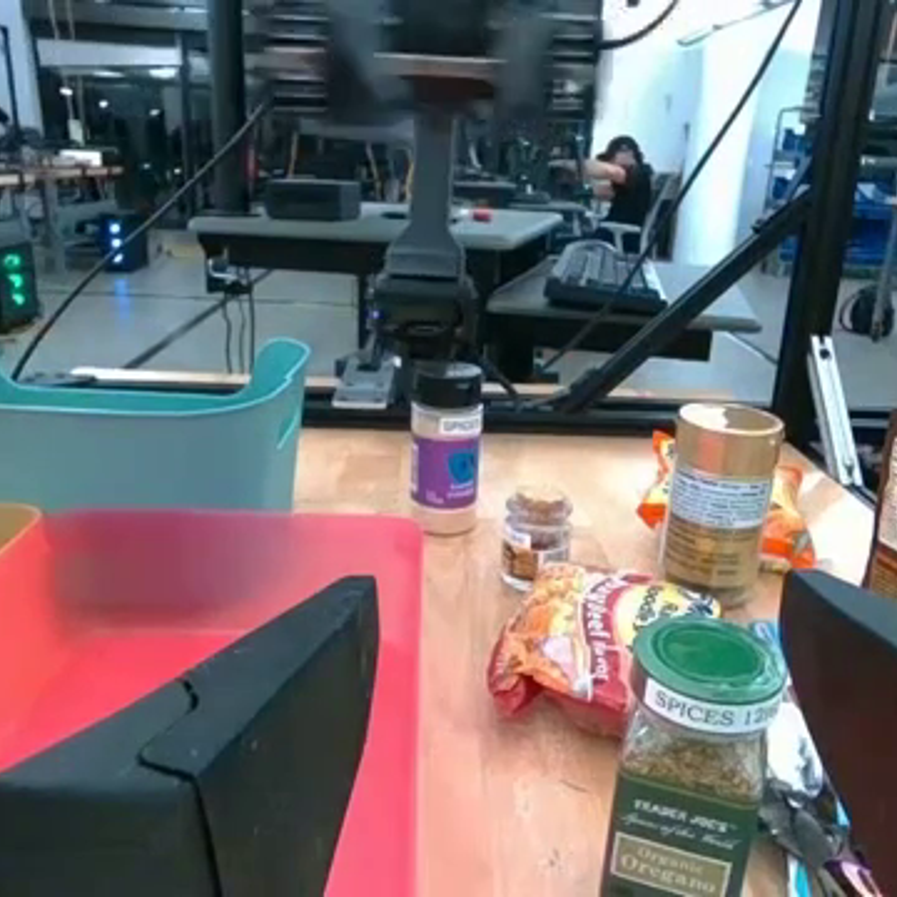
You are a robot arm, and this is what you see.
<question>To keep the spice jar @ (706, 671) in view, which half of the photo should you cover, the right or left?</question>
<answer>left</answer>
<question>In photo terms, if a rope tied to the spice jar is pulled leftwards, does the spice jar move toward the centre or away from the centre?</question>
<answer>toward the centre</answer>
